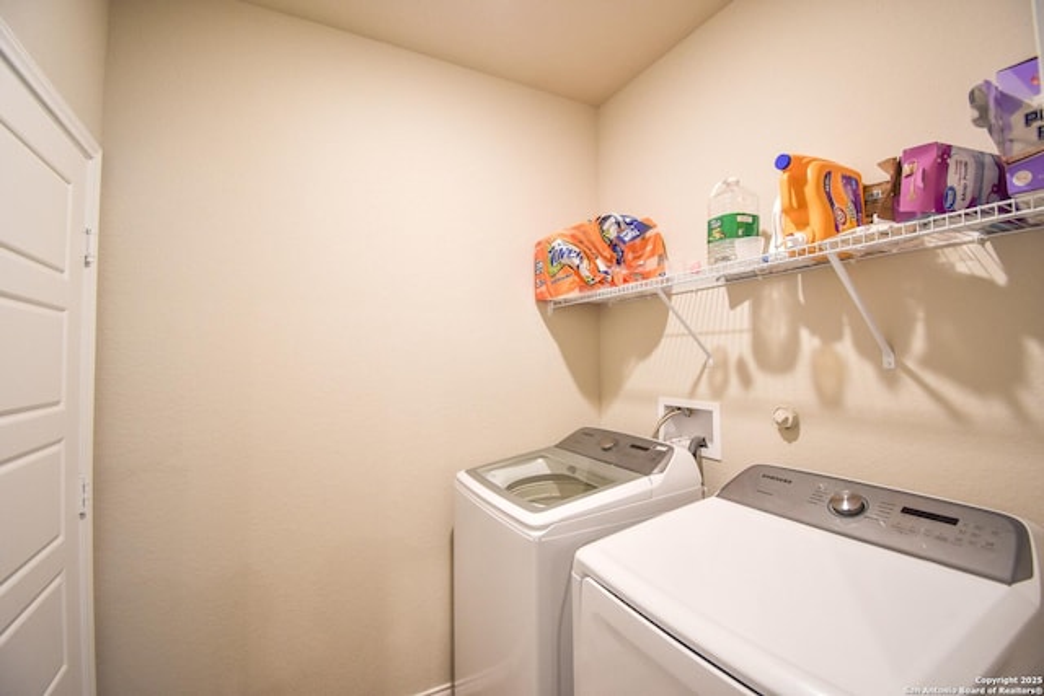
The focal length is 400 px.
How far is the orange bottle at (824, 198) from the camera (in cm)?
104.6
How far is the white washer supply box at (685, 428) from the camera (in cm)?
162.5
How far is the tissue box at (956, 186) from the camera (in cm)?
82.7
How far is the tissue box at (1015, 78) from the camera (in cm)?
74.5
